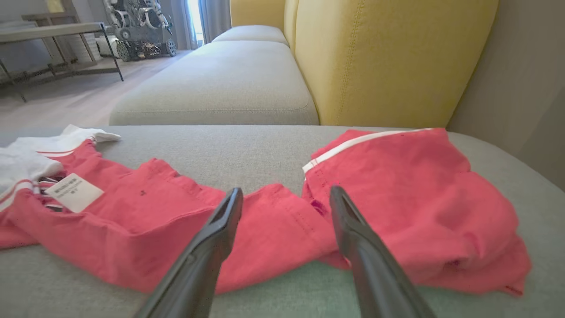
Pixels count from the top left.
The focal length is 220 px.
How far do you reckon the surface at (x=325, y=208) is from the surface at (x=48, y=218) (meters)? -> 0.215 meters
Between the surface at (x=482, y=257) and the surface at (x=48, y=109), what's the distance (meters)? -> 2.239 meters
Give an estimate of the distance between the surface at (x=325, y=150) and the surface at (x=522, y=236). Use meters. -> 0.208 meters
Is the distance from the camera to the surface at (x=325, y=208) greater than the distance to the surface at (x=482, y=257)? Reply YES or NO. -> YES
